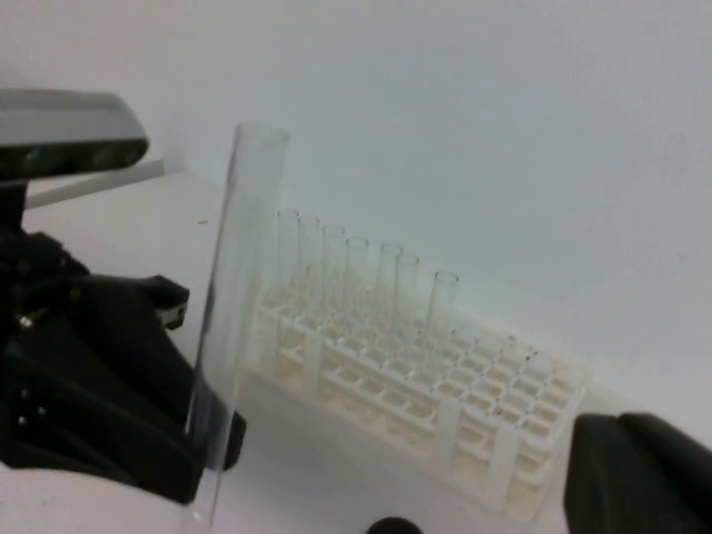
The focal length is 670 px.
Q: Could you estimate how far the spot at <325, 481> is from the camera?
A: Roughly 0.476 m.
Q: I need to know: is the spot at <246, 516> nearer the camera than the spot at <525, 23> is?
A: Yes
Q: Between the spot at <543, 112> and the rack near <446, 385>, which is further from where the shot was taken?
A: The farther one is the spot at <543, 112>.
